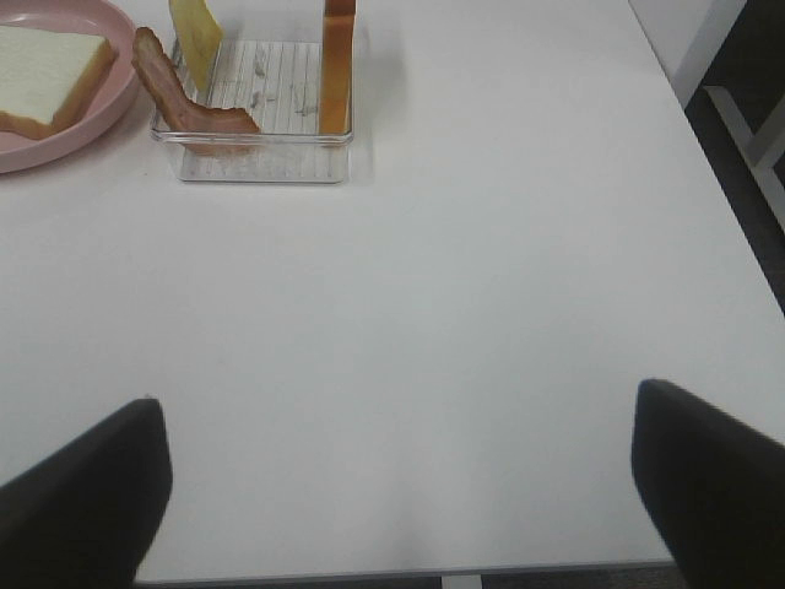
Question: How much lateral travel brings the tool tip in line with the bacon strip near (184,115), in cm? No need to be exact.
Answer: 14cm to the left

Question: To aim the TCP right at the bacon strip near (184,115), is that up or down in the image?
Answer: Up

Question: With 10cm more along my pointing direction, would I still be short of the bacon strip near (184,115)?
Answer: Yes

